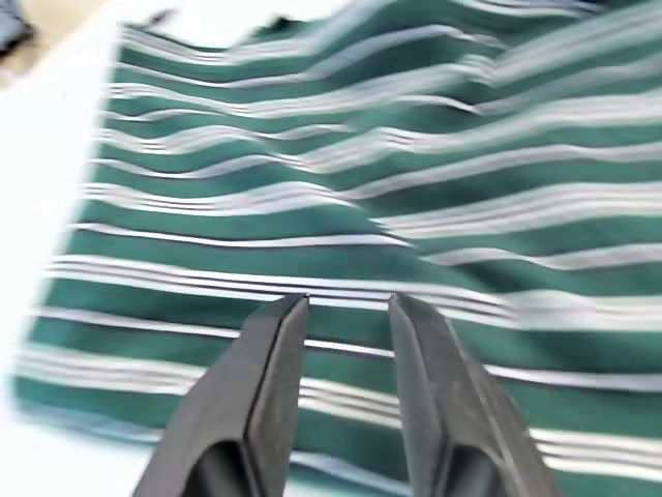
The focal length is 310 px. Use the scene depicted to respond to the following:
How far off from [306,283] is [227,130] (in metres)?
0.112

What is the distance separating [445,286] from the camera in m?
0.108

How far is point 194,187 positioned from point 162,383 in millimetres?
96

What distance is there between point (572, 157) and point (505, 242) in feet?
0.139

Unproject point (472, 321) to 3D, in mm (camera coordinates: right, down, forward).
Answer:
(44, 17, 104)

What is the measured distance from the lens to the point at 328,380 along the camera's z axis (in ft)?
0.370

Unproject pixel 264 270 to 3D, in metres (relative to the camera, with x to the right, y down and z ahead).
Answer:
(-0.030, 0.000, 0.126)

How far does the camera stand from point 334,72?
0.581 ft

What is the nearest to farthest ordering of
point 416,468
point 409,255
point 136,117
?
1. point 416,468
2. point 409,255
3. point 136,117

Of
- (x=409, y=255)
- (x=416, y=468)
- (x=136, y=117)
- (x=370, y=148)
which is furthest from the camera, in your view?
(x=136, y=117)

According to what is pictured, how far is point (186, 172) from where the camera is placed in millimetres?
169

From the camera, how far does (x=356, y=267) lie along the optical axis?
11.4 centimetres

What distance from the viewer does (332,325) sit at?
0.365ft

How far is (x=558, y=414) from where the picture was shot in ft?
0.318

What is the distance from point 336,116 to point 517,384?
14.9cm

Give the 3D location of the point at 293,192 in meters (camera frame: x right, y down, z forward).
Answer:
(-0.021, -0.036, 0.144)

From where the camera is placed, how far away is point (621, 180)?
4.56 inches

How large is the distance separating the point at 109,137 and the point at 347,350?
0.203 metres

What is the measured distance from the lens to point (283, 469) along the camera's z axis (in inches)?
2.57

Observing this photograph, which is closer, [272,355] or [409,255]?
[272,355]

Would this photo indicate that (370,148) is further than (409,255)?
Yes

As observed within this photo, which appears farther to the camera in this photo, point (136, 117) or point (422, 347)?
point (136, 117)
